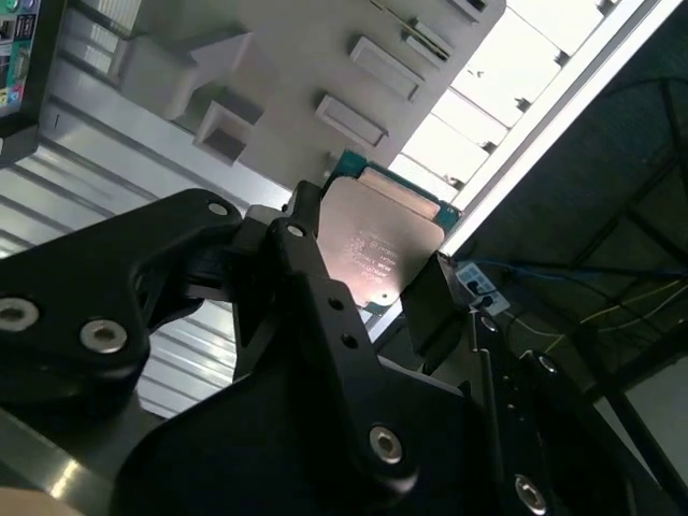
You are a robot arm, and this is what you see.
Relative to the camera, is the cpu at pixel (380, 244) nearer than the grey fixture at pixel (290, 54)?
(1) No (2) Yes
2
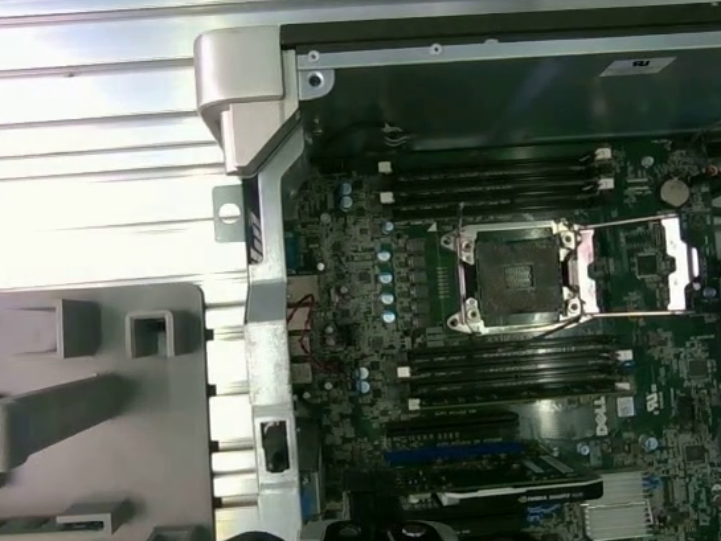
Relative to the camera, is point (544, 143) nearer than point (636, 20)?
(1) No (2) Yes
1
